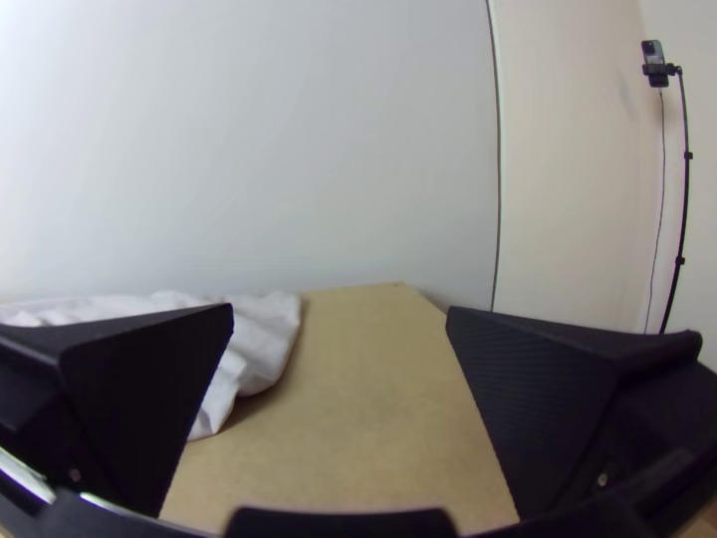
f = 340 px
pixel x=478, y=447 distance to camera: 0.23 meters
Euclidean pixel x=266, y=19–pixel x=300, y=56: 0.10 meters
camera range to pixel x=497, y=247: 0.73 meters
point-to-point distance pixel x=497, y=247–pixel x=150, y=111: 0.75 meters
point-to-point distance pixel x=483, y=32–pixel x=478, y=447: 0.76 meters
depth order pixel x=455, y=382 vs pixel x=150, y=111 - farther: pixel x=150, y=111
farther of pixel x=266, y=19 and pixel x=483, y=32: pixel x=483, y=32
estimated depth of pixel x=300, y=56: 0.50 meters
